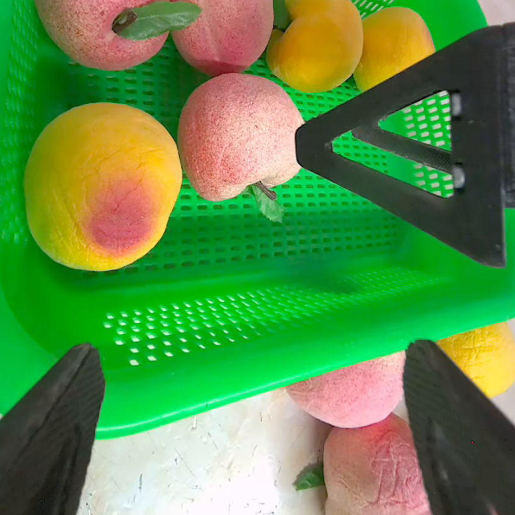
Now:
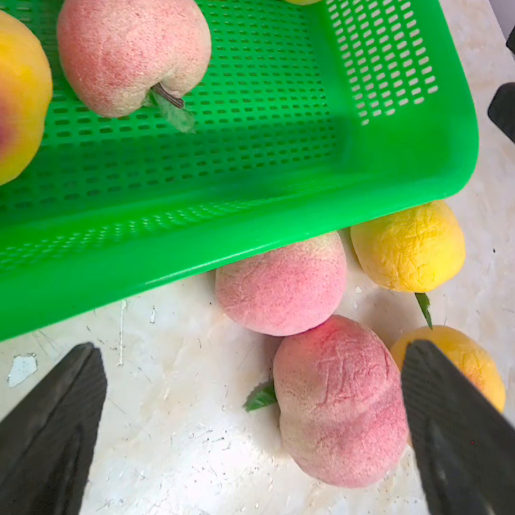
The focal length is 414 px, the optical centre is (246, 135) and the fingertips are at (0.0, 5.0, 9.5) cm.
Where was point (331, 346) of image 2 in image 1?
[385, 447]
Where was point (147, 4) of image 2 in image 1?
[265, 117]
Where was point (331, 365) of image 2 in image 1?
[385, 466]
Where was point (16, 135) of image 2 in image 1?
[153, 229]
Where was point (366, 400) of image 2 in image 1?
[416, 508]
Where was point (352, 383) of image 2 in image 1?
[405, 488]
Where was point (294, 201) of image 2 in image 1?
[367, 311]
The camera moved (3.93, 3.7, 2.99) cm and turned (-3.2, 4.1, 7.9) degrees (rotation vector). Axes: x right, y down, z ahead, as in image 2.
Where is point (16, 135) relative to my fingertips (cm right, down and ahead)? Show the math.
In image 1: (153, 229)
Lens distortion: small
Without the rotation = (153, 229) rotated by (3.2, -4.1, -7.9) degrees = (135, 220)
Shift in x = 135 - 16 = 119 px
Pixels from centre = 135 - 246 = -111 px
Depth = (focal length * move right - pixels from centre * move ahead) / shift = (414 * 3.93 - (-111) * 2.99) / 119 = (1627.02 - (-331.89)) / 119 = 1958.91 / 119 = 16.5 cm
Right of the camera = (x - centre x) * depth / focal length = (16 - 246) * 16.5 / 414 = -9.2 cm
Down from the camera = (y - centre y) * depth / focal length = (135 - 135) * 16.5 / 414 = 0.0 cm
From the fingertips = (right, down, depth) - fingertips = (-9.2, 0.0, 16.5) - (0.0, 5.0, 9.5) = (-9.2, -5.0, 7.0) cm
Between the fingers? no
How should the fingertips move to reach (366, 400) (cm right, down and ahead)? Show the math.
In image 1: (416, 508)
Lens distortion: small
Without the rotation = (416, 508) rotated by (3.2, -4.1, -7.9) degrees = (420, 436)
Shift in x = 420 - 366 = 54 px
Pixels from centre = 420 - 246 = 174 px
Depth = (focal length * move right - pixels from centre * move ahead) / shift = (414 * 3.93 - 174 * 2.99) / 54 = (1627.02 - 520.26) / 54 = 1106.76 / 54 = 20.5 cm
Right of the camera ≈ 6.0 cm
Down from the camera ≈ 12.3 cm
From the fingertips = (right, down, depth) - fingertips = (6.0, 12.3, 20.5) - (0.0, 5.0, 9.5) = (6.0, 7.3, 11.0) cm
Between the fingers? no
